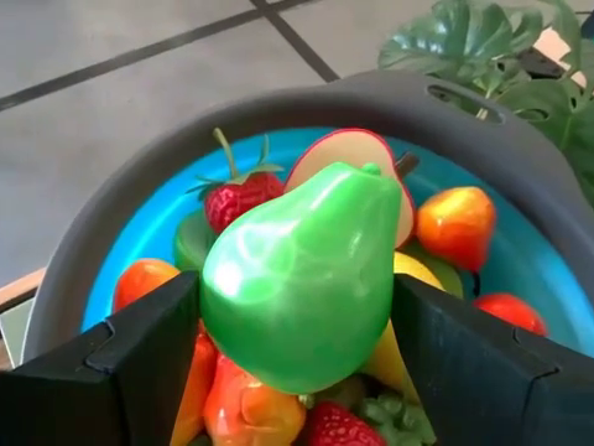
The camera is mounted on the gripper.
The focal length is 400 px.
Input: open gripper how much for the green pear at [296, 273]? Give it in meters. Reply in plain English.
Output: The width across the green pear at [296, 273] works out to 0.045 meters.
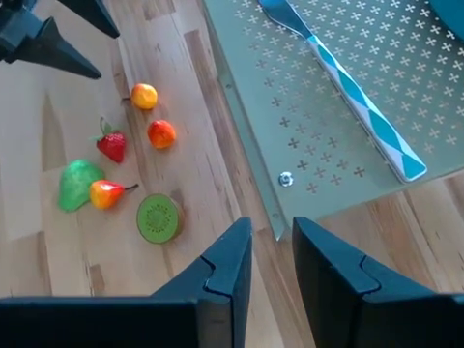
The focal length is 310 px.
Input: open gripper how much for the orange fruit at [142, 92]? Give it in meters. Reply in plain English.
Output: The width across the orange fruit at [142, 92] works out to 0.028 meters.
